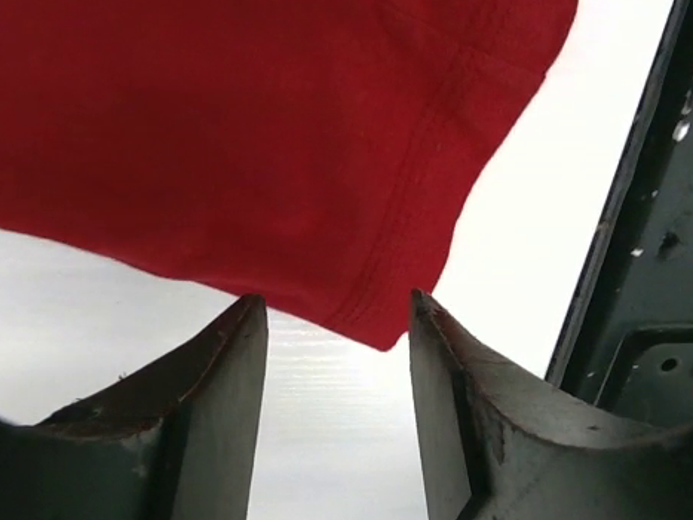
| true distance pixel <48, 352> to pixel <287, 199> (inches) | 3.8 |
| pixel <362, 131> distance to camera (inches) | 6.6 |
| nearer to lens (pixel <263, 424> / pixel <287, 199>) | pixel <287, 199> |
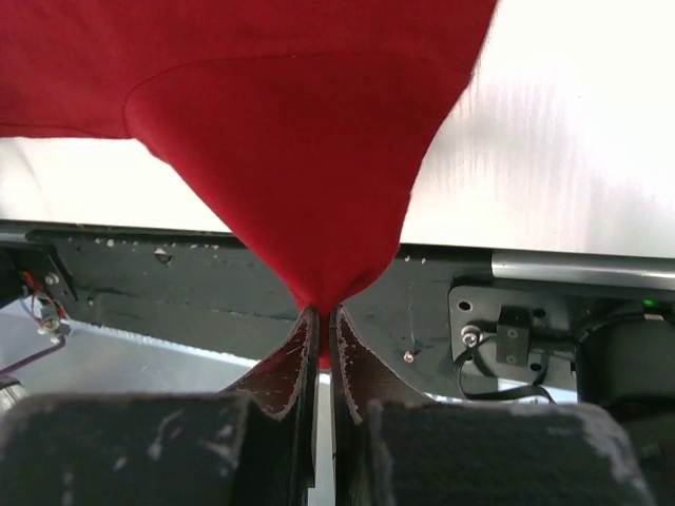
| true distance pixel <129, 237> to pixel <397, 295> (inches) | 9.8 |
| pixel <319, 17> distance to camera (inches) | 7.7 |
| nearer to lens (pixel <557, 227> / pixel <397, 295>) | pixel <557, 227> |
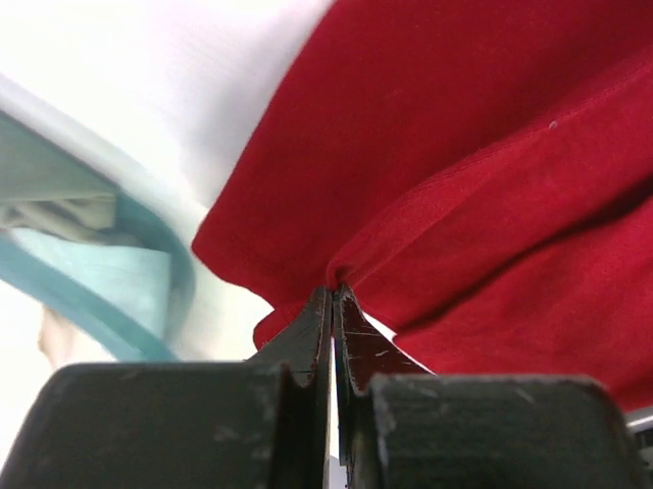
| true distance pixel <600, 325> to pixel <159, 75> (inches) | 9.3 |
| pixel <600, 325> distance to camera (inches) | 7.6 |
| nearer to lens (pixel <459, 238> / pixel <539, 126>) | pixel <539, 126> |
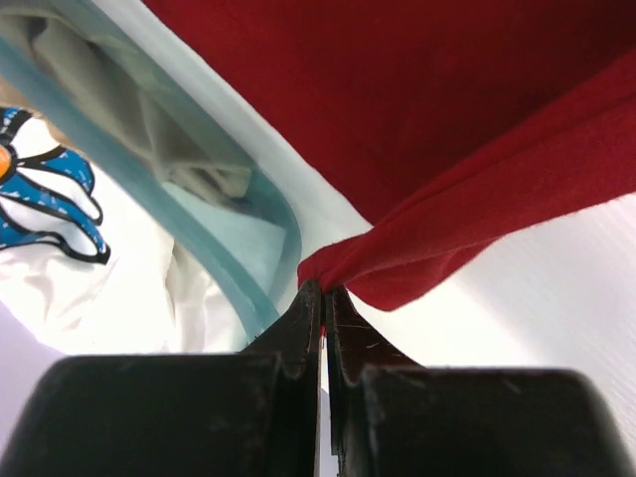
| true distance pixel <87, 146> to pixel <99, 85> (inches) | 2.6 |
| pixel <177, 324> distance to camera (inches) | 10.4 |
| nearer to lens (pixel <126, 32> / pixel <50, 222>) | pixel <126, 32> |
